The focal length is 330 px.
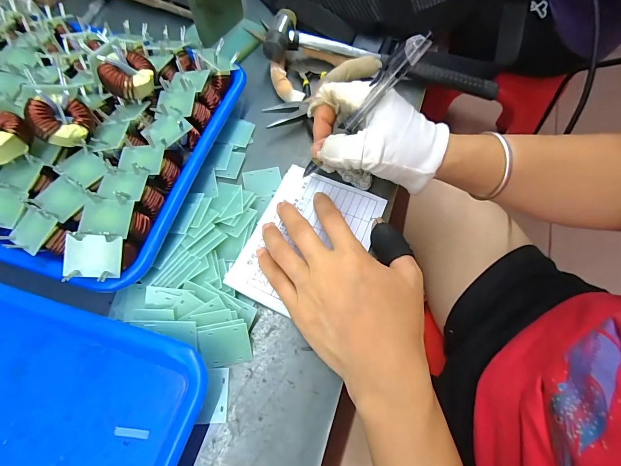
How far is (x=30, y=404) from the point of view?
0.225 meters

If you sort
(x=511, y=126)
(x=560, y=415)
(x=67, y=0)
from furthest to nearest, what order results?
(x=511, y=126) > (x=67, y=0) > (x=560, y=415)

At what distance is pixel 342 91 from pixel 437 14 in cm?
21.2

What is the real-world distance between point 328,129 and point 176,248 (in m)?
0.154

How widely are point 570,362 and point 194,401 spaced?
0.278 metres

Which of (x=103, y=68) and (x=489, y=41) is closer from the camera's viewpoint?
(x=103, y=68)

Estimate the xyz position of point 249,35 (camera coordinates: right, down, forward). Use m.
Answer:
(-0.070, -0.226, 0.371)

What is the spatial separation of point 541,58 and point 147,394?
91.1cm

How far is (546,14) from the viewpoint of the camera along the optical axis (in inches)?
25.11

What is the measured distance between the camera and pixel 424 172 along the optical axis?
0.822 feet

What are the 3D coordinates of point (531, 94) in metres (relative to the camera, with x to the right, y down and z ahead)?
(0.570, -0.356, 0.840)

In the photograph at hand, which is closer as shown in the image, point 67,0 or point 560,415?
point 560,415

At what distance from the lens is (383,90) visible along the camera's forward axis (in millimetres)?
230

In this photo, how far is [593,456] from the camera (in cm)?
20.1

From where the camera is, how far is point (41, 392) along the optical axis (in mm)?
228

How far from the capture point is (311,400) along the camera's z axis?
0.230m

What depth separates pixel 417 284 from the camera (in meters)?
0.231

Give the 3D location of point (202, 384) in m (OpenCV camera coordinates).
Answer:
(-0.069, 0.096, 0.207)

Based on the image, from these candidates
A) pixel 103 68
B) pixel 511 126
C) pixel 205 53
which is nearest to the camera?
pixel 103 68

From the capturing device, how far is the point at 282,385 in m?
0.233

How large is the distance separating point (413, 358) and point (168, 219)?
20.4 centimetres

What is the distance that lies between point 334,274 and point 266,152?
15.7cm
